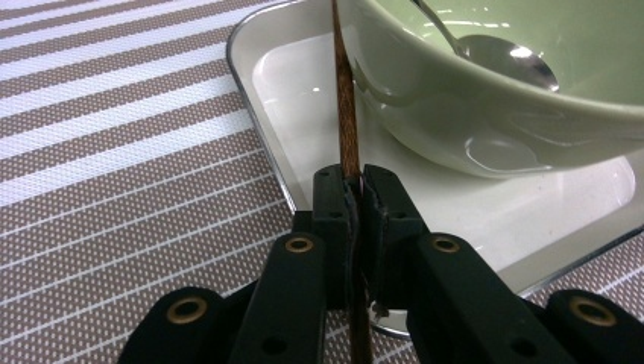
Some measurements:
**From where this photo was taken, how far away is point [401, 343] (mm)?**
89 millimetres

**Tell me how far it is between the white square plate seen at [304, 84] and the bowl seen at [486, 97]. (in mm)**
97 millimetres

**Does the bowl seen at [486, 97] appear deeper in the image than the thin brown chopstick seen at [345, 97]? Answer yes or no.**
No

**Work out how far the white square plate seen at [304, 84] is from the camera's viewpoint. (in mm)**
153 millimetres

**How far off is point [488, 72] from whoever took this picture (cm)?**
7 centimetres

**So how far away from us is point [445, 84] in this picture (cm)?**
7 centimetres

